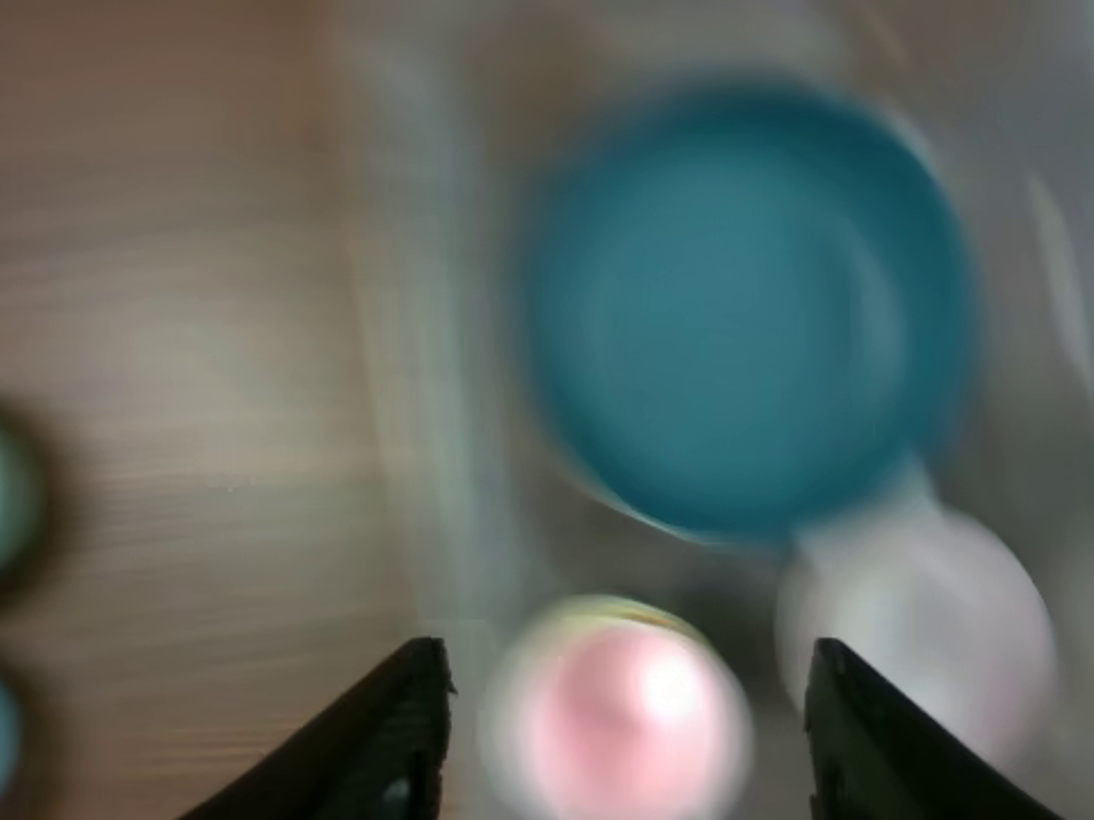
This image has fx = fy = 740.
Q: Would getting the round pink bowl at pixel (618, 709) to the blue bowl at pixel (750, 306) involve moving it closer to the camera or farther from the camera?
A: Farther.
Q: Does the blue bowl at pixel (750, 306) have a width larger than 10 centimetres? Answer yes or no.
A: Yes.
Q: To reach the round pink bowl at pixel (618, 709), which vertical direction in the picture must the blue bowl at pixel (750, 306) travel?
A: Down.
